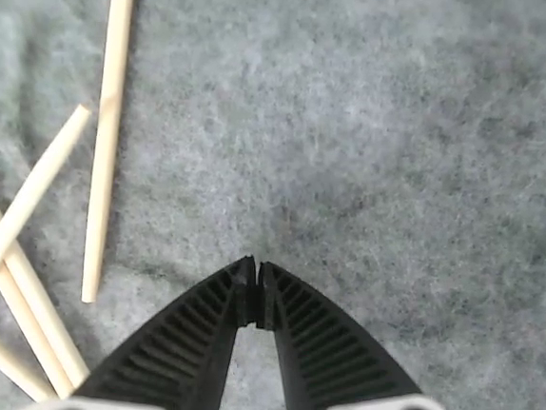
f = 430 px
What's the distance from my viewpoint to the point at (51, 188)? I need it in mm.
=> About 135 millimetres.
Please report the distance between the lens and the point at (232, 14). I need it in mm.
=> About 123 millimetres.
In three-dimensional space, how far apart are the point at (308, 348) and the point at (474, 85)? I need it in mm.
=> About 84 millimetres.
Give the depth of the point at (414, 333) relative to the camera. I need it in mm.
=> About 125 millimetres.
